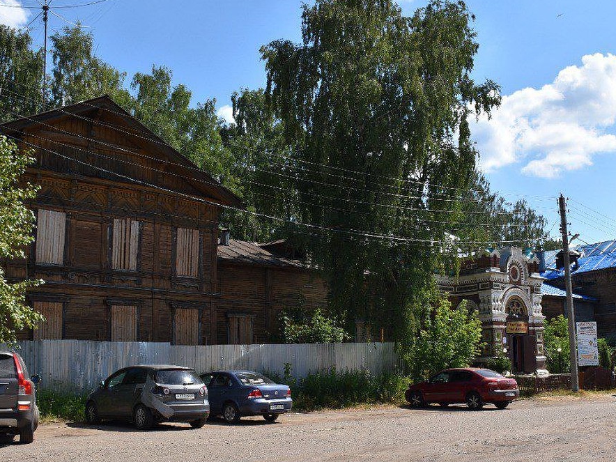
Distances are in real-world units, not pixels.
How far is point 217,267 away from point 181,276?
3586 millimetres

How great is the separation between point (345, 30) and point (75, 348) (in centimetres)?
1789

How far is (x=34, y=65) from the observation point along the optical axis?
4237 centimetres

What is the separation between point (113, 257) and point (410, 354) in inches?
518

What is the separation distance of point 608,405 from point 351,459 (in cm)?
1742

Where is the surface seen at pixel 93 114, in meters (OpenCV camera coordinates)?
(-8.36, -4.52, 28.54)

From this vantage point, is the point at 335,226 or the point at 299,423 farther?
the point at 335,226

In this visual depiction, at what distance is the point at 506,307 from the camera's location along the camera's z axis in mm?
40039

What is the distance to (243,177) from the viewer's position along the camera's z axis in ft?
120

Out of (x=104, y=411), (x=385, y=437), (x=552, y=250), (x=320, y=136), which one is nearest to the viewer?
(x=385, y=437)

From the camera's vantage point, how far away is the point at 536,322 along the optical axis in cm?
4158

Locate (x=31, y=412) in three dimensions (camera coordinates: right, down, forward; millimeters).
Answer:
(-5598, 3687, 14616)

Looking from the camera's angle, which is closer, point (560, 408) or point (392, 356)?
point (560, 408)

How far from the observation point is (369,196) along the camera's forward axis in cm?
3068

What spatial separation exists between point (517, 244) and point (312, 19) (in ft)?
101

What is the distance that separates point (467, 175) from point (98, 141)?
16.9 m

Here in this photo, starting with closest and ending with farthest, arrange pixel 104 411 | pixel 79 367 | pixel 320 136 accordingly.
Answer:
pixel 104 411
pixel 79 367
pixel 320 136

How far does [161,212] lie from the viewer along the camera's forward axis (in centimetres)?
2999

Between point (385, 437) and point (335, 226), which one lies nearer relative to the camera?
point (385, 437)

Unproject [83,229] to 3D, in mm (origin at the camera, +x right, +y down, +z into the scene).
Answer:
(-8575, -39, 27900)

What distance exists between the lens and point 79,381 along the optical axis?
73.4 feet

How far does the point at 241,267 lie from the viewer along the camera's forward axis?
3479 centimetres

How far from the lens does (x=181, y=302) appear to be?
30.1 m
